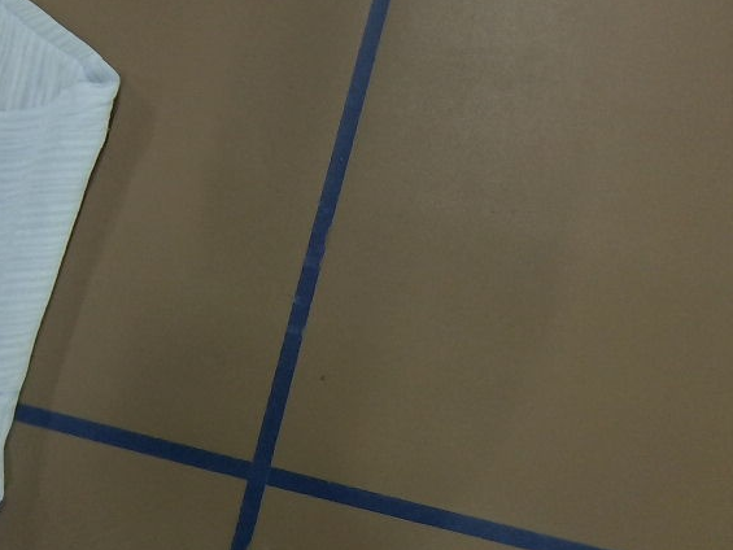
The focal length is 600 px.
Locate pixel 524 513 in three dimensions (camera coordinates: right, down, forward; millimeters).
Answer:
(83, 125, 316)

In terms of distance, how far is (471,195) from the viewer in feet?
1.09

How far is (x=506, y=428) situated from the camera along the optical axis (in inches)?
12.61

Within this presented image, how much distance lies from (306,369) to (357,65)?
0.566ft

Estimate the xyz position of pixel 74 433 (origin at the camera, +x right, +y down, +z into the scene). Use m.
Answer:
(-0.158, 0.086, 0.319)

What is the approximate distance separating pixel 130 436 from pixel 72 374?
47mm

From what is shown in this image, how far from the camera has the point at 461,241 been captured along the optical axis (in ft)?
1.08

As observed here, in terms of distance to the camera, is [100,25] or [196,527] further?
[100,25]

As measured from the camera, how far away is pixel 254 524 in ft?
1.03

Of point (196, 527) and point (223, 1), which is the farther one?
point (223, 1)

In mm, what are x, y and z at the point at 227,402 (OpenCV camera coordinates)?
(-75, 69, 321)

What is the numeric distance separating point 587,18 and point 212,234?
24.4 cm

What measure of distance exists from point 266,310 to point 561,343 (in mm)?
160

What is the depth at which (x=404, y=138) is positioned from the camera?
1.104 ft

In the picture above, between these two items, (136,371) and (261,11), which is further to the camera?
(261,11)

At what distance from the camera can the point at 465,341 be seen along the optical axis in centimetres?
32.5

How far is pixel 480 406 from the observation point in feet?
1.05

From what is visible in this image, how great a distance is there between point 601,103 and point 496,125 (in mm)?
60

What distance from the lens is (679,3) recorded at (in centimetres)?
34.5

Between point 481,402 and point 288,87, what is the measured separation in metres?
0.20

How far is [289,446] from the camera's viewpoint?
0.32 metres
